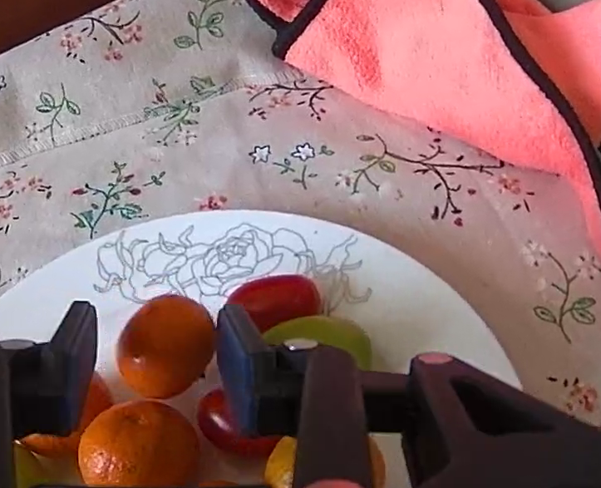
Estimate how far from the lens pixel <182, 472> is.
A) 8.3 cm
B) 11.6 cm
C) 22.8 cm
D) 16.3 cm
D
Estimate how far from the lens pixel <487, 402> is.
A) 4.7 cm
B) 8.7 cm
B
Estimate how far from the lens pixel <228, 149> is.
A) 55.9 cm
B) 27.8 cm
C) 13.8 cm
B
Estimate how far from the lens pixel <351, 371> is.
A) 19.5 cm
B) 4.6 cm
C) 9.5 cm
C
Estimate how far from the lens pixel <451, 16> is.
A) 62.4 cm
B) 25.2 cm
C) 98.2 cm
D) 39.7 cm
B
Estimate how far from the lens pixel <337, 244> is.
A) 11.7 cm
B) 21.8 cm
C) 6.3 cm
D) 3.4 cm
B
